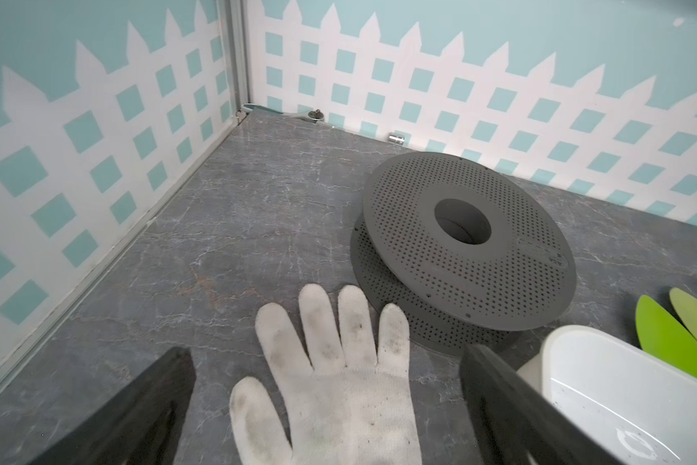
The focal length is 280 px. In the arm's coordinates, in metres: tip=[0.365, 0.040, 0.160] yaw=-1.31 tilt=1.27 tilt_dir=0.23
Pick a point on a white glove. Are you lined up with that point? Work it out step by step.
White glove: pixel (347, 395)
Where the gripper would land, going straight down: (301, 439)
Error right in the picture ≈ 0.034 m
Error up in the picture ≈ 0.026 m
Picture right, in the arm's axes = (cos(yaw), sin(yaw)) = (cos(-1.31), sin(-1.31)) = (0.258, -0.966)
Picture up, in the arm's axes = (-sin(yaw), cos(yaw)) = (0.966, 0.258)
Move = error right * picture right + error up * picture up = 0.034 * (0.258, -0.966) + 0.026 * (0.966, 0.258) = (0.034, -0.026) m
Target = tip + move = (0.365, 0.040) + (0.034, -0.026) = (0.399, 0.014) m
Length of the move = sqrt(0.034^2 + (-0.026)^2) = 0.043 m
Lined up (within 0.02 m)? 0.043 >= 0.02, so no
